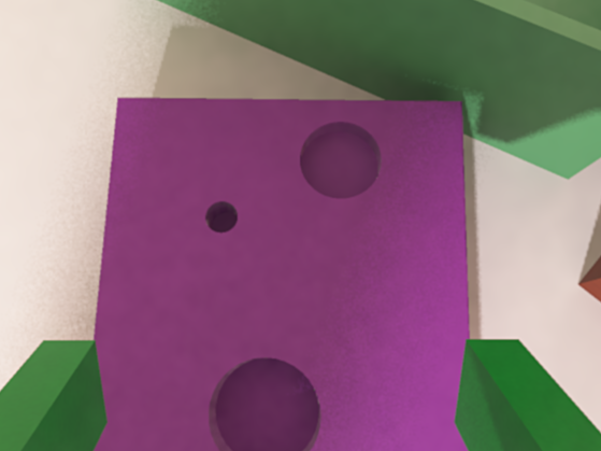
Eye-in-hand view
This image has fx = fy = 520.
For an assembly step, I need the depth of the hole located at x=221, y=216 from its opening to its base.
10 mm

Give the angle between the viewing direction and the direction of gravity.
15°

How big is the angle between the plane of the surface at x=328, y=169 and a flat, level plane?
0°

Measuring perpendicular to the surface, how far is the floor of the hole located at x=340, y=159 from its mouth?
6 mm

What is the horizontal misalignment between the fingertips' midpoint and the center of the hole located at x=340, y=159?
57 mm

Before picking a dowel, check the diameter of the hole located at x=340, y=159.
21 mm

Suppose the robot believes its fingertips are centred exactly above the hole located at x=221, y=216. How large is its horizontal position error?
43 mm

